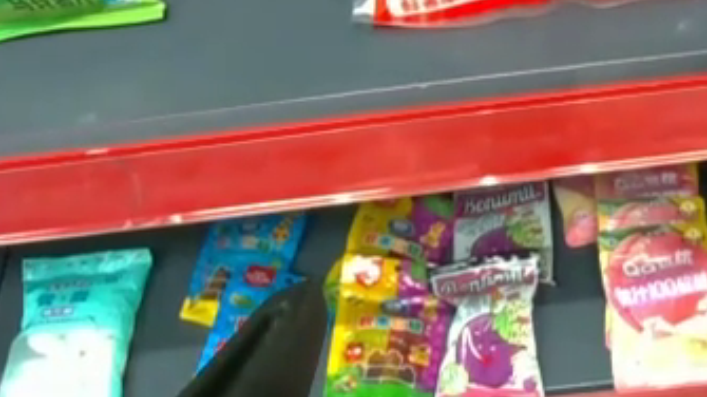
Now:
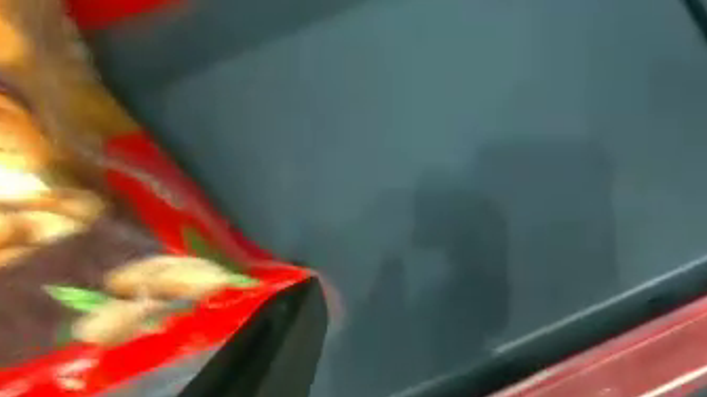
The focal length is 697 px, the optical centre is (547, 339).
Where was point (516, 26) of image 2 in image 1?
out of view
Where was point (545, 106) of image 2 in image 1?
out of view
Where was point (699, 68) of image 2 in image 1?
out of view
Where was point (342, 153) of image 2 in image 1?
out of view
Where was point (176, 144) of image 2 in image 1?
out of view
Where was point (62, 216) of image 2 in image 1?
out of view
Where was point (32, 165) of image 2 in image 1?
out of view
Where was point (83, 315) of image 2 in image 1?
out of view
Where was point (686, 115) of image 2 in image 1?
out of view
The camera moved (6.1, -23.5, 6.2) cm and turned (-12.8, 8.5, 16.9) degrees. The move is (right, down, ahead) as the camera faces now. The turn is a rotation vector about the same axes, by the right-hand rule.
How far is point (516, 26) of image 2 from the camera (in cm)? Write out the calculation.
Match in image 1: out of view, so can't triangulate
Estimated depth ≈ 24.1 cm
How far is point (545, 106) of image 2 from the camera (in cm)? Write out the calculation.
Match in image 1: out of view, so can't triangulate
Estimated depth ≈ 23.4 cm
